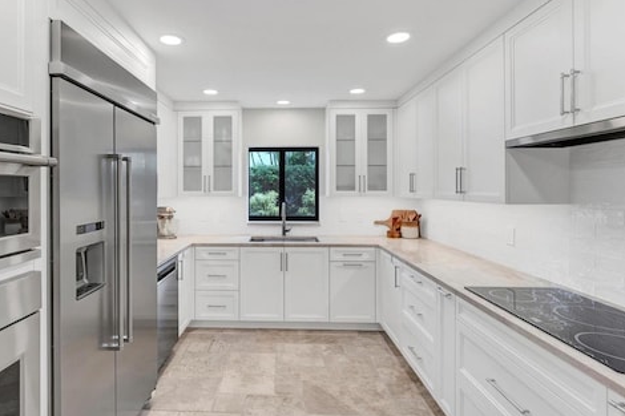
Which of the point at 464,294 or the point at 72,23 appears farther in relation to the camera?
the point at 464,294

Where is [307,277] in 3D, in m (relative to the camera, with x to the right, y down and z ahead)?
(-0.07, 0.72, 4.05)

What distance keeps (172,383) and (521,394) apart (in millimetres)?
2303

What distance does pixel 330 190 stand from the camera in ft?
14.5

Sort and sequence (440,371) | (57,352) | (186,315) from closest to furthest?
(57,352)
(440,371)
(186,315)

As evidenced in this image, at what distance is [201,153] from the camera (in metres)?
4.29

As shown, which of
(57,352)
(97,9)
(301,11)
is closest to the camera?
(57,352)

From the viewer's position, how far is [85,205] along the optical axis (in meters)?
1.61

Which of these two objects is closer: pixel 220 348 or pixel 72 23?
pixel 72 23

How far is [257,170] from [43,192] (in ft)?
11.0

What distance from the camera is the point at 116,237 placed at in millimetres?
1868

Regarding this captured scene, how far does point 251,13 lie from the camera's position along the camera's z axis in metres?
2.13

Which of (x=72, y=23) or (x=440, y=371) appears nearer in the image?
(x=72, y=23)

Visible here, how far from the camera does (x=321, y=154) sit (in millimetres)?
4752

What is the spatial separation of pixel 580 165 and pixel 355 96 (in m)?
2.42

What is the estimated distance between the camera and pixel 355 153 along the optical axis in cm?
444

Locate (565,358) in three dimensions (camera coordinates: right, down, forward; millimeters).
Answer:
(856, 511, 1434)

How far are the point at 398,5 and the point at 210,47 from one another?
1.27 meters

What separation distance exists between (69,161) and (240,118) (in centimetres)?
297

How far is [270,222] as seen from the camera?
15.3 feet

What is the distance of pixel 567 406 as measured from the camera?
4.80 ft

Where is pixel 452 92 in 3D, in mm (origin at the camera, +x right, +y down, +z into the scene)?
(1058, -894, 3032)

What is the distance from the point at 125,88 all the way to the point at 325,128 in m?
2.93
